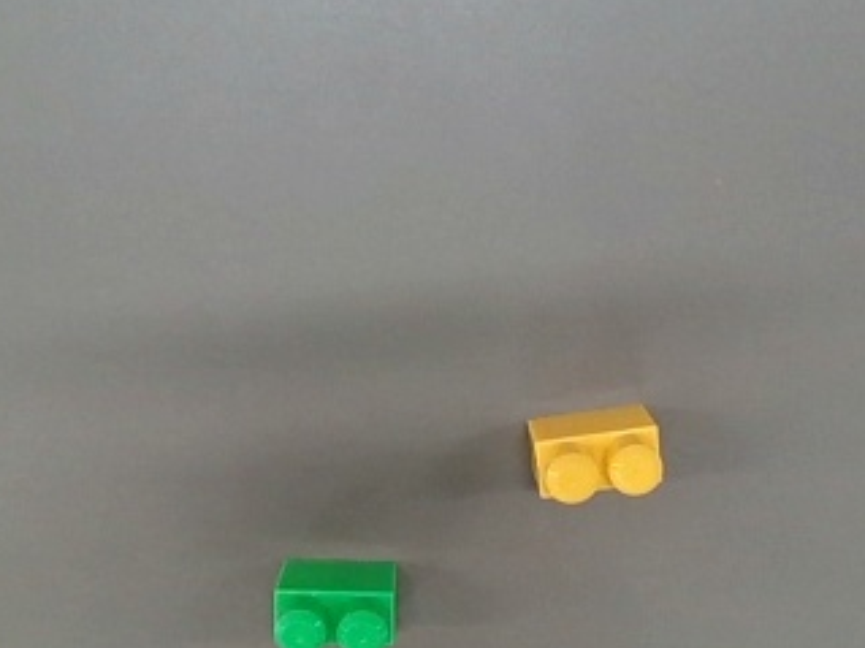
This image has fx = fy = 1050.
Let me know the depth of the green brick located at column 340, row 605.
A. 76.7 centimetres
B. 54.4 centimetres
B
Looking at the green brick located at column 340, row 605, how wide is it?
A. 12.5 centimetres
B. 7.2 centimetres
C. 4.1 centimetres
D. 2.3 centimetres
C
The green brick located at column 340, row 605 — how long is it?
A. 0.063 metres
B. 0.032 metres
A
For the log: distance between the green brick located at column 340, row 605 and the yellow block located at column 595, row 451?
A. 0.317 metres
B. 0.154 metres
B
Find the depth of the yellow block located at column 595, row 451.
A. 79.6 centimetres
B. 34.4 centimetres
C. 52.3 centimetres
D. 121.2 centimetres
C
